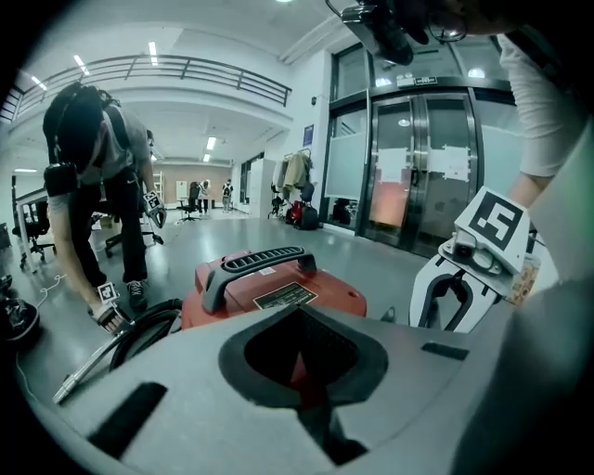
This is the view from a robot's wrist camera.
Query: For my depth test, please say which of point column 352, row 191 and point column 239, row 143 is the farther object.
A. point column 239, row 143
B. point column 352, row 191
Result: A
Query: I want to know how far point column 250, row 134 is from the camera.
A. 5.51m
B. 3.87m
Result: B
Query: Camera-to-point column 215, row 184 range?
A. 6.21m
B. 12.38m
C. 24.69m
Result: A
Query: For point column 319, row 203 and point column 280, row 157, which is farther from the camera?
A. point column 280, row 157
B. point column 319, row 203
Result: A
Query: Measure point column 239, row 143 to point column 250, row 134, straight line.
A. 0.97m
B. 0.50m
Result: A
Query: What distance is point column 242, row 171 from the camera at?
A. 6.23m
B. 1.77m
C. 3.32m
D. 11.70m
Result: A
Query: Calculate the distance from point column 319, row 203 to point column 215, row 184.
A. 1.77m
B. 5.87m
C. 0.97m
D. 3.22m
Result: B
